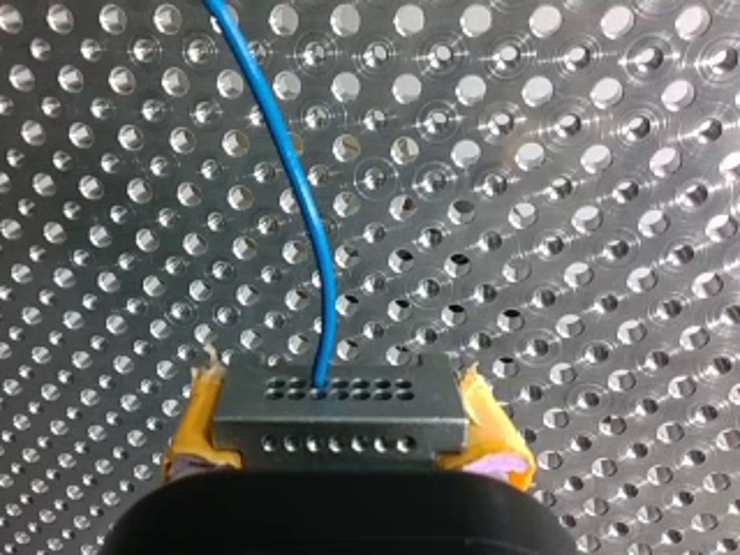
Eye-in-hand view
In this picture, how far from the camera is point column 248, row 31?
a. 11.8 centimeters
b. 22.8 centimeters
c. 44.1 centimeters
b.
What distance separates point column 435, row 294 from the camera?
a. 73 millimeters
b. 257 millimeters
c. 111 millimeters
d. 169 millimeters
b.
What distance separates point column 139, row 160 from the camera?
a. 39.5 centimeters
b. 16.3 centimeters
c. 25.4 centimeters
c.
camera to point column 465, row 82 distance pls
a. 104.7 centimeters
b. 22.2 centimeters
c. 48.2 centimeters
b.
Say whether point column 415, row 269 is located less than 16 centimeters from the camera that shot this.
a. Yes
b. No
b.
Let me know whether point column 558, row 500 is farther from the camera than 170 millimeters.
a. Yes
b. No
a.
